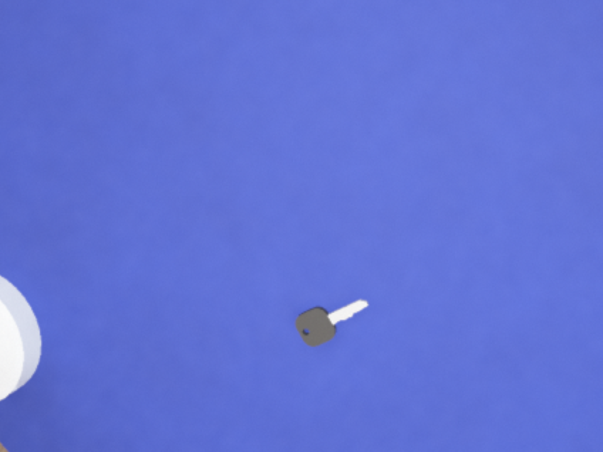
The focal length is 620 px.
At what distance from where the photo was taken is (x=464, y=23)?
29.8 cm

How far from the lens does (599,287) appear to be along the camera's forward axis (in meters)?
0.31

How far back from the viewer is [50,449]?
1.393 feet

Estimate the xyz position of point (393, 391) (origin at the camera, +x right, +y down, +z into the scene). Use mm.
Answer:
(52, 94, 350)

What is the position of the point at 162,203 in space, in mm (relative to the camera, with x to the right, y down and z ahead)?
(-80, -13, 361)

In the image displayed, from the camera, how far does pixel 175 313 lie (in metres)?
0.38

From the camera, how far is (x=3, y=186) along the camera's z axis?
0.39m

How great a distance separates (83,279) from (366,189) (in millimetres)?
186

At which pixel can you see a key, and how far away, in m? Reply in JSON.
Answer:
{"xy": [323, 321], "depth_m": 0.348}

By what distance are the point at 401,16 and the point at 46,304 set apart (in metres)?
0.28

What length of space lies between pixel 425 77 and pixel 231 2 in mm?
108

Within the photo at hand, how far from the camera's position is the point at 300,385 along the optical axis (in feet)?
1.20

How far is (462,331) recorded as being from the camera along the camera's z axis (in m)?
0.33

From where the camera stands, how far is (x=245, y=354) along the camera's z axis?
36.9cm
